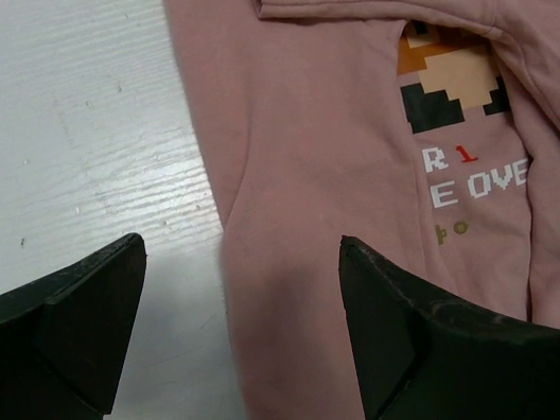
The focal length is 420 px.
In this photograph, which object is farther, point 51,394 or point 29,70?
point 29,70

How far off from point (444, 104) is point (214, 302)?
17.0cm

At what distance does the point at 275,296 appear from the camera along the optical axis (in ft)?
0.680

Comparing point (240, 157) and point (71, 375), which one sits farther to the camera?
point (240, 157)

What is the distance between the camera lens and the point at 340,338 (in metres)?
0.212

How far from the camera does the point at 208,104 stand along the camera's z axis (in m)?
0.209

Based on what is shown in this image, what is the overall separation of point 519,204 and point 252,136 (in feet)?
0.495

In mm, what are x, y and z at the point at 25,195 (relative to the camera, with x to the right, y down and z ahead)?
(-124, -7, 195)

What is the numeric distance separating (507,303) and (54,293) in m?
0.222

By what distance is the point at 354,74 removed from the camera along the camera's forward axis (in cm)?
22.4

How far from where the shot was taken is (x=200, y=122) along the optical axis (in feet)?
0.686

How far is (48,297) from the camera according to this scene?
0.086 meters

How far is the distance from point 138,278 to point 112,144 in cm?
9.5

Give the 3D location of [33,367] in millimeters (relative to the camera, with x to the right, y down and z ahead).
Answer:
(-46, 29, 75)

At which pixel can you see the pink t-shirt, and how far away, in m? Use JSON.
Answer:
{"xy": [316, 214], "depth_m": 0.216}

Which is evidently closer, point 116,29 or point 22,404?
point 22,404

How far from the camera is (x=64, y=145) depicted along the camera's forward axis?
0.201 metres

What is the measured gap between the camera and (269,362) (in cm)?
20.6
